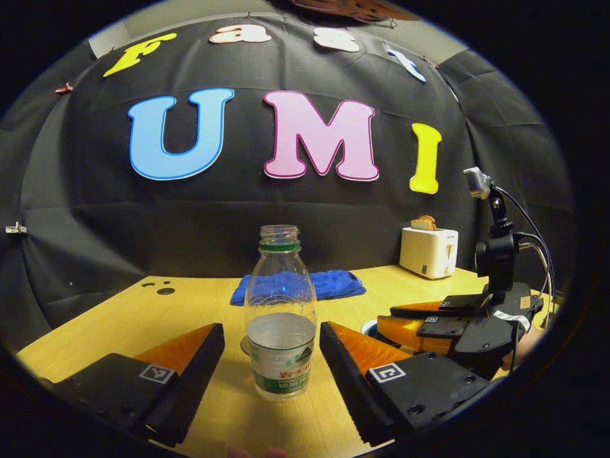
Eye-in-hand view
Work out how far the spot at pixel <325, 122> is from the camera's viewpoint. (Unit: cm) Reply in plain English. It's 51.3 cm away.
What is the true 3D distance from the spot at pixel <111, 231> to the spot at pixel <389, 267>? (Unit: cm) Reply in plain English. Approximately 94.7 cm.
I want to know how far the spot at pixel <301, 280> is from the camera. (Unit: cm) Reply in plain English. Close to 14.8 cm.
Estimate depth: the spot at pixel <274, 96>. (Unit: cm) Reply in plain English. The spot at pixel <274, 96> sits about 46.0 cm away.
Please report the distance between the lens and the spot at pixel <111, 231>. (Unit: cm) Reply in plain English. I'd say 42.5 cm.
